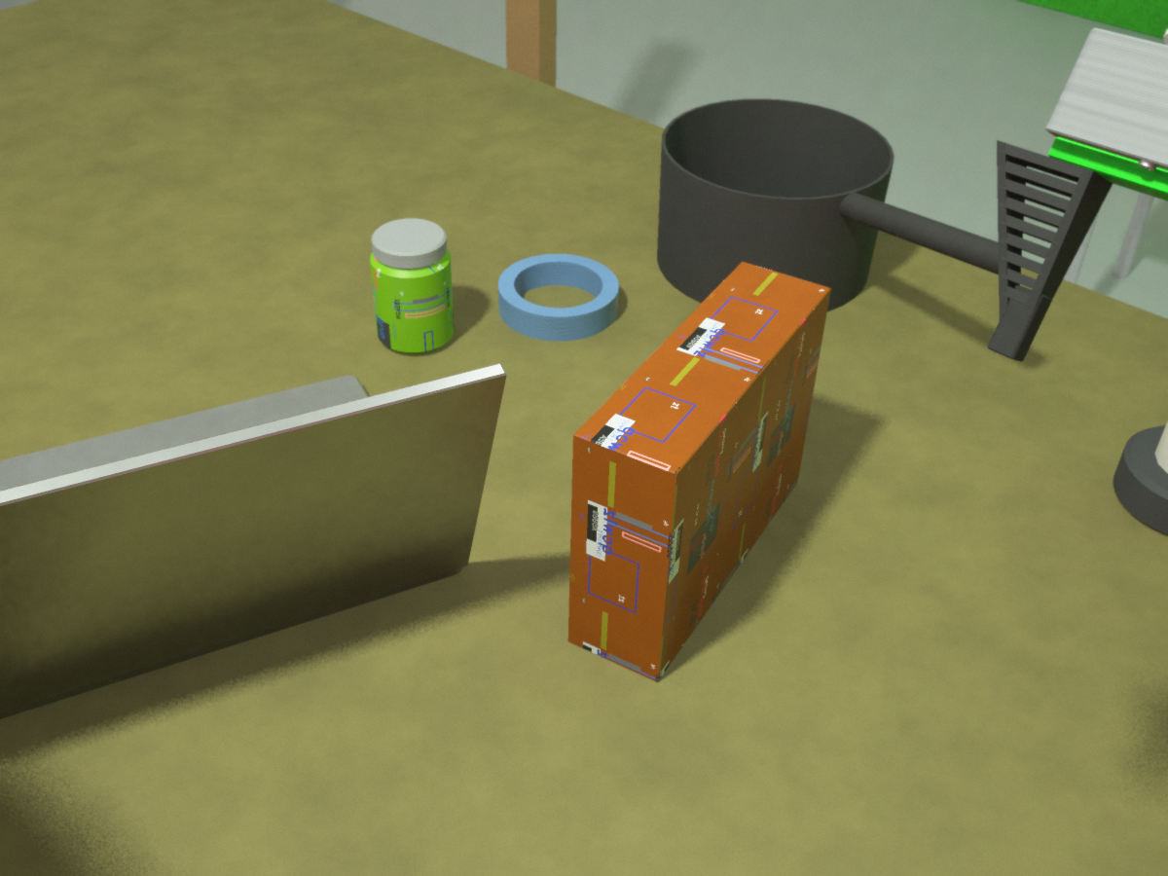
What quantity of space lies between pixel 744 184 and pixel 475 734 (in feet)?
2.214

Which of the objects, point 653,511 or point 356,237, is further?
point 356,237

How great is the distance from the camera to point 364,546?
2.380 ft

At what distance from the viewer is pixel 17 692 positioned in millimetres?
694

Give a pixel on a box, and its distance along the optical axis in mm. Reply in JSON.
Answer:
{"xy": [690, 466], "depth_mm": 659}

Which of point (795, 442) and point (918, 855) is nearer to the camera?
point (918, 855)

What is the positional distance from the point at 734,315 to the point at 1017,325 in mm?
396

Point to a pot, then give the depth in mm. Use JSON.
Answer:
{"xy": [780, 226], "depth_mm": 1009}

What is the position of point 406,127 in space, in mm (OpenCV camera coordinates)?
(-194, -339, 1352)

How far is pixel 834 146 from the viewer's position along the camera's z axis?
1.146m

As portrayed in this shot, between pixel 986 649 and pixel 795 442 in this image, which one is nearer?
pixel 986 649

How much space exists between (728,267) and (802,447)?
0.765 ft

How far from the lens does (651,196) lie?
4.064 feet

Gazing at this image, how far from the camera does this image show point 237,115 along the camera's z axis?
4.477ft

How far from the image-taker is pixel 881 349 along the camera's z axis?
1.032 meters

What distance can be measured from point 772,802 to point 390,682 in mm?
233

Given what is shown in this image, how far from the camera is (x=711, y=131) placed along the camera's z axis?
1.152 m

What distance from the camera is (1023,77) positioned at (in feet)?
10.781

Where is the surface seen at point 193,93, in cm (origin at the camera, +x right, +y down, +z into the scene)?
(-44.4, -39.1, 140.7)
